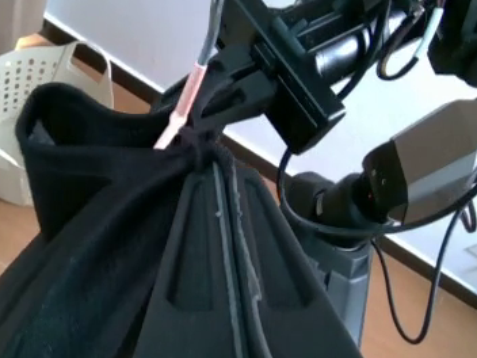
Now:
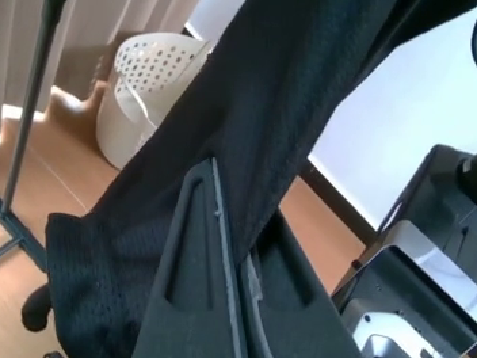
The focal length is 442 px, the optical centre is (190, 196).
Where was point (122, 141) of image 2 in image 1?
[5, 184]
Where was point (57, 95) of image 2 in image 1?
out of view
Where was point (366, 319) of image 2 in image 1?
out of view
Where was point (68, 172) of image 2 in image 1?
out of view
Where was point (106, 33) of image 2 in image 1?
out of view
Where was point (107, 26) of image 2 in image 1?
out of view
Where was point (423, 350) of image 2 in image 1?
out of view
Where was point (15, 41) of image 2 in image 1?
out of view
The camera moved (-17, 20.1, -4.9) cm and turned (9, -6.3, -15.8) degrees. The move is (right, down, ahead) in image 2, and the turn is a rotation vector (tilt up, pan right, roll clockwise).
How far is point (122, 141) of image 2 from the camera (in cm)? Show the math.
Same point in image 1: (5, 184)
Lens distortion: small
With the camera's turn undone = (5, 184) rotated by (-9, 6.3, 15.8) degrees = (60, 210)
Disparity in y = 210 - 141 = 69 px
Pixels from centre = 210 - 196 = 14 px
Depth = (focal length * move down - pixels from centre * move ahead) / disparity = (442 * 20.1 - 14 * (-4.9)) / 69 = (8884.2 - (-68.6)) / 69 = 8952.8 / 69 = 129.8 cm
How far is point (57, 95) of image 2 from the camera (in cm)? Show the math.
Same point in image 1: out of view, so can't triangulate
Depth by eye ~ 149.3 cm
